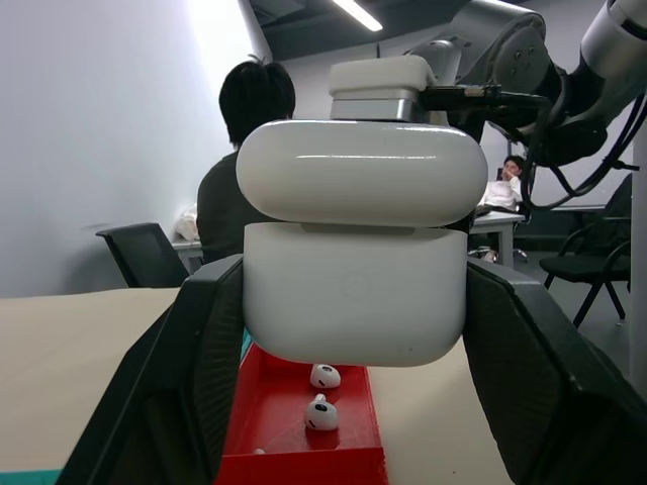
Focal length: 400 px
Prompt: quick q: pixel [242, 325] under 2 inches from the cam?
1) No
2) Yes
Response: 1)

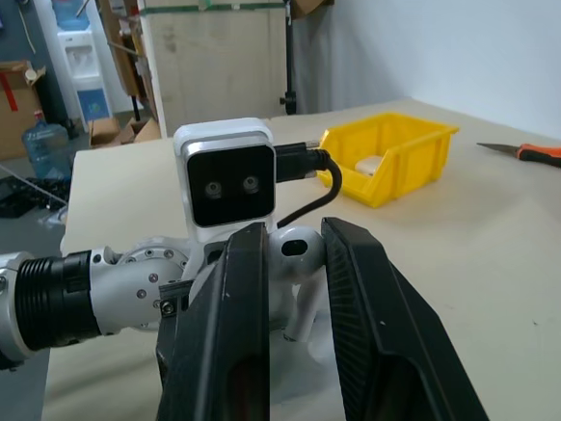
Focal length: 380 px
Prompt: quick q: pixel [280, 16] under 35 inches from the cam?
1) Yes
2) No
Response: 2)

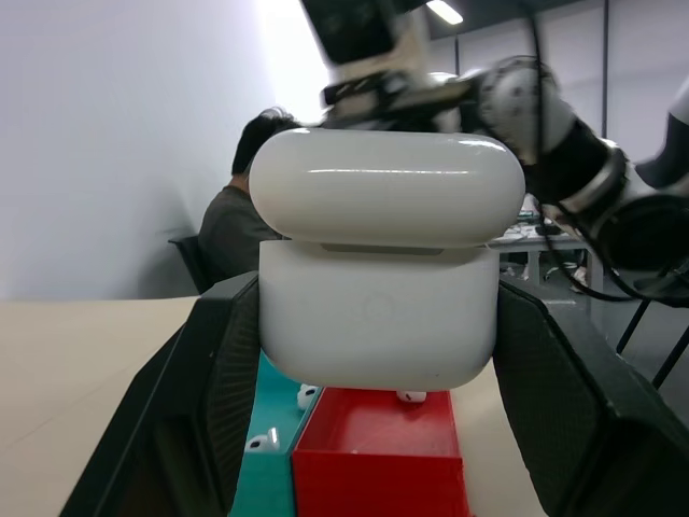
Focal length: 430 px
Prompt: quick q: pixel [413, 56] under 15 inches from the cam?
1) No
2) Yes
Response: 2)

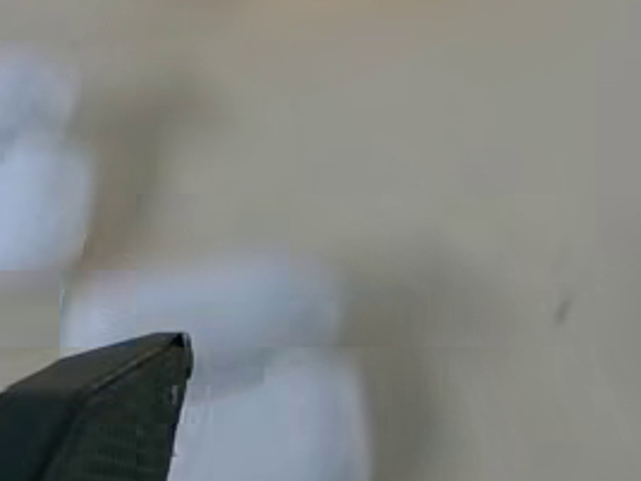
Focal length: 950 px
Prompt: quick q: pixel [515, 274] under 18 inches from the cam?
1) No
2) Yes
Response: 2)

